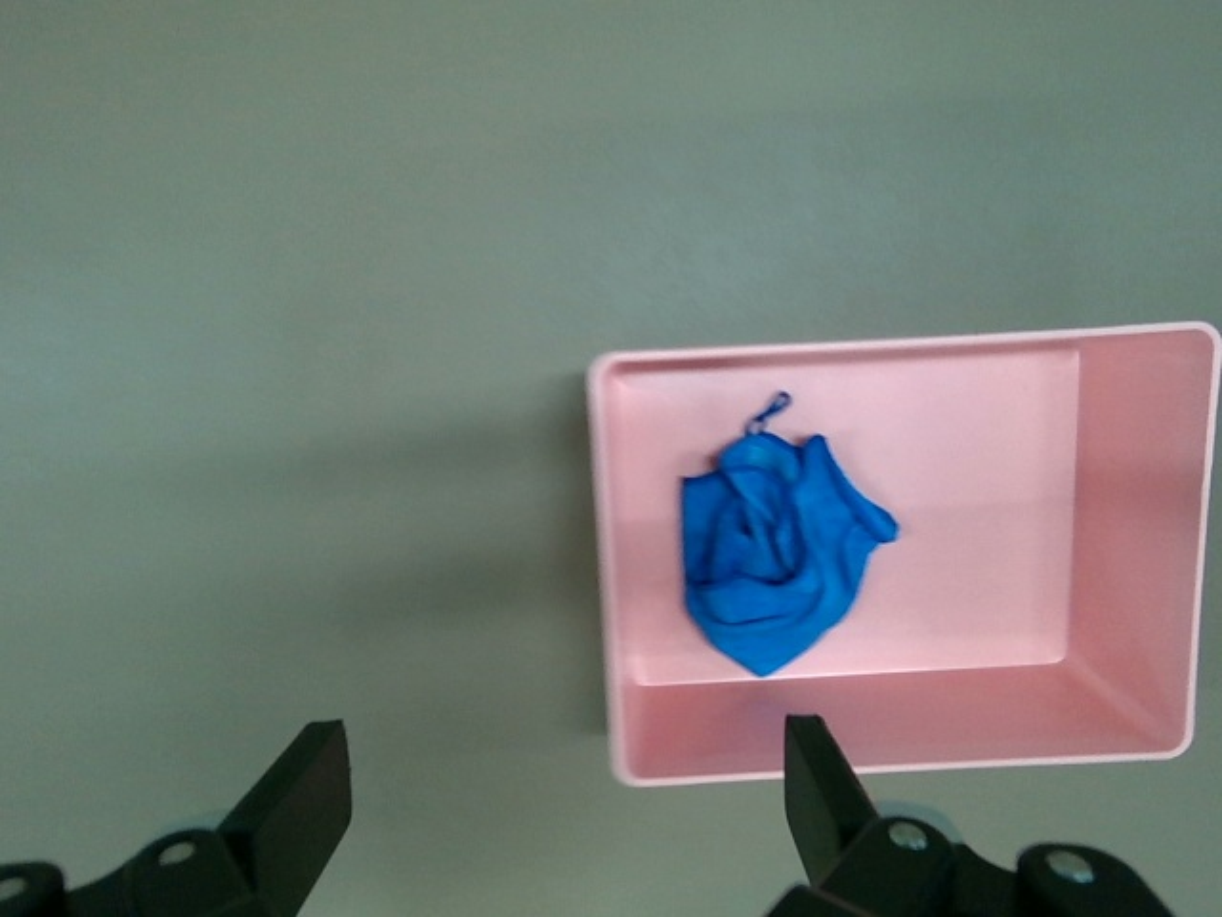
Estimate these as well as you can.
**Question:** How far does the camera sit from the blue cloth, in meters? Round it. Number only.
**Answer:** 0.46

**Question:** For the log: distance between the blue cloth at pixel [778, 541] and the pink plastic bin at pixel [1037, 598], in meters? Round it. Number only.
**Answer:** 0.19

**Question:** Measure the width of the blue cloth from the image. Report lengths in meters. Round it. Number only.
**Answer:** 0.13

